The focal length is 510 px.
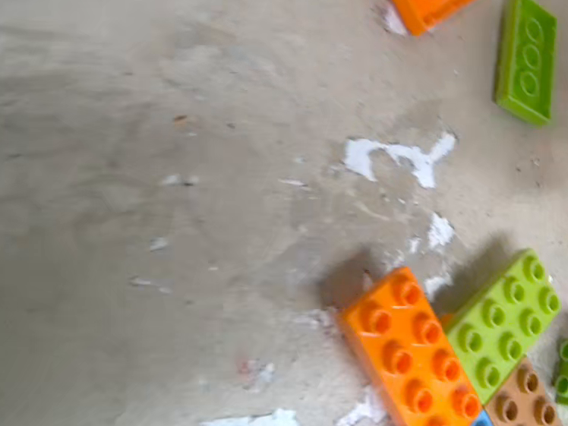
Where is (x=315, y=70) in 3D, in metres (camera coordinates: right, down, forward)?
(0.014, -0.055, 0.212)

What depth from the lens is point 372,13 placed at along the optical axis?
8.93 inches

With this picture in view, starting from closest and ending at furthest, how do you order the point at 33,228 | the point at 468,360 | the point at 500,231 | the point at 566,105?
the point at 33,228
the point at 468,360
the point at 500,231
the point at 566,105

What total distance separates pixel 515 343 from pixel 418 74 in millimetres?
123

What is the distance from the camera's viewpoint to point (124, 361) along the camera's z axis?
0.174m

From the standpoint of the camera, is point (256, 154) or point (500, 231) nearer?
point (256, 154)

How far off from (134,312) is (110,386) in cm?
2.0

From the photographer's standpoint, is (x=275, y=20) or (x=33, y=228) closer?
(x=33, y=228)

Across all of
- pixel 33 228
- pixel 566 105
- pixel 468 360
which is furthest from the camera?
pixel 566 105

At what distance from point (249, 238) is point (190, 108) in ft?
0.152

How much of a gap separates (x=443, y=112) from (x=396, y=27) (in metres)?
0.043

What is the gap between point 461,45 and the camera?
0.802 ft

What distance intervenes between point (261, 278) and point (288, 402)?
4.2 cm

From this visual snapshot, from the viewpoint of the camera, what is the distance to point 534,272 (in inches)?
8.46

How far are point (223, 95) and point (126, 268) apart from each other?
64 mm

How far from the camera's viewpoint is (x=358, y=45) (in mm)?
222

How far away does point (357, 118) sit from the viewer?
216 millimetres

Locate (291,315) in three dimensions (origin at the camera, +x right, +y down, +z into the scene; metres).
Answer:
(0.004, 0.035, 0.194)

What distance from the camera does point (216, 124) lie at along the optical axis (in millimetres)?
194

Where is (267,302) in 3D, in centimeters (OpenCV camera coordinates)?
(-0.4, 2.9, 19.1)

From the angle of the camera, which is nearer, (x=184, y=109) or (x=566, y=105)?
(x=184, y=109)

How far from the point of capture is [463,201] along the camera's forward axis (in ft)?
0.754

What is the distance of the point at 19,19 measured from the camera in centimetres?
18.0
